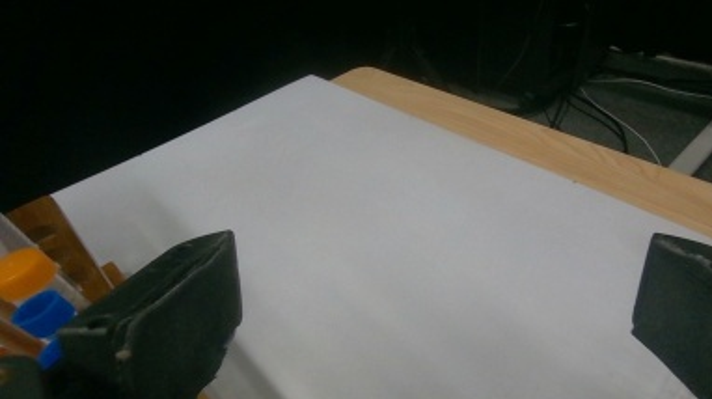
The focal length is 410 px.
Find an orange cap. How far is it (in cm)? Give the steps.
Position in the image: (28, 269)
Edges: (28, 248), (28, 295)
Apparent size = 295 - 248 = 47 px
Real size: about 2.0 cm
Depth = focal length * real size / apparent size = 410 * 2.0 / 47 = 17.4 cm
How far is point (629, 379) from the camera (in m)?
0.232
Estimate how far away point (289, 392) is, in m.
0.247
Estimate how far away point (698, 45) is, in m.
1.740
